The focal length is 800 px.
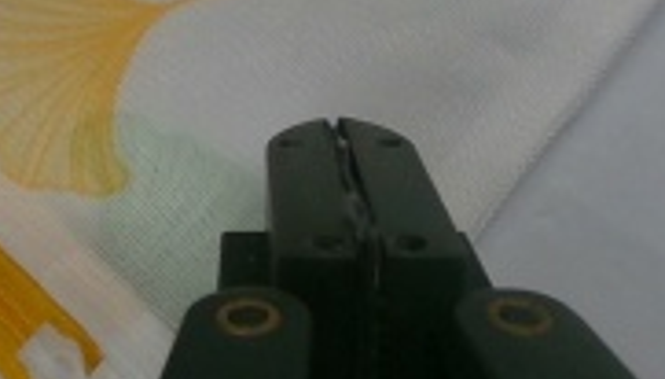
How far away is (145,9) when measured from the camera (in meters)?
0.13

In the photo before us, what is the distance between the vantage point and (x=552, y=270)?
4.22 inches

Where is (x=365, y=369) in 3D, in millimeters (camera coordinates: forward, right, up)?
(71, 3, -15)

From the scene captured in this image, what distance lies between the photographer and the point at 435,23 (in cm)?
12.0

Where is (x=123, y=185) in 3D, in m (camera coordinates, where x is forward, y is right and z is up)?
(0.116, -0.031, 0.001)

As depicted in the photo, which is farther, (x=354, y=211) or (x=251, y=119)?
(x=251, y=119)

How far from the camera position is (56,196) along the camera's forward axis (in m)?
0.12

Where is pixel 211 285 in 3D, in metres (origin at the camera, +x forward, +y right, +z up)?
(0.109, -0.017, -0.013)

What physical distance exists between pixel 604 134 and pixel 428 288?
0.06 m

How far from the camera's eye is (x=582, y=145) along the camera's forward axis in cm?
11.2

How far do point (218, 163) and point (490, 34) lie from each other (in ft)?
0.14

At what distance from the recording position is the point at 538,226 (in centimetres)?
10.9

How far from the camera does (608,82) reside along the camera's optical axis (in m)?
0.12

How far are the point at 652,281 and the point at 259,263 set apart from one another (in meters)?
0.05

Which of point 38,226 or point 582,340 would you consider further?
point 38,226

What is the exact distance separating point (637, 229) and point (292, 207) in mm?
53

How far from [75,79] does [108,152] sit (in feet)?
0.05

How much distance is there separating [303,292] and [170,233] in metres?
0.05

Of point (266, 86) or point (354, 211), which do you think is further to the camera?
point (266, 86)

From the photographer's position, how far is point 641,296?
0.10 metres

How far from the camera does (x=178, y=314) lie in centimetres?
10.9
